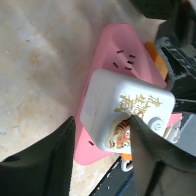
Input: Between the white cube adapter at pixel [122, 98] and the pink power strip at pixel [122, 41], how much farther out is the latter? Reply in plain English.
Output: By about 5.0 cm.
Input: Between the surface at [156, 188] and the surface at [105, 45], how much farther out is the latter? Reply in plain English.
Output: By about 11.9 cm.
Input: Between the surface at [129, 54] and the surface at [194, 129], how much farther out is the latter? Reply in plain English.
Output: By about 28.4 cm.
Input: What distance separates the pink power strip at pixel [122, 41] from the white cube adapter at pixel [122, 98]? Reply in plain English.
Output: 7.4 cm or so.
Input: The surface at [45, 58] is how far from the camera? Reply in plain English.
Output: 18.4 cm.
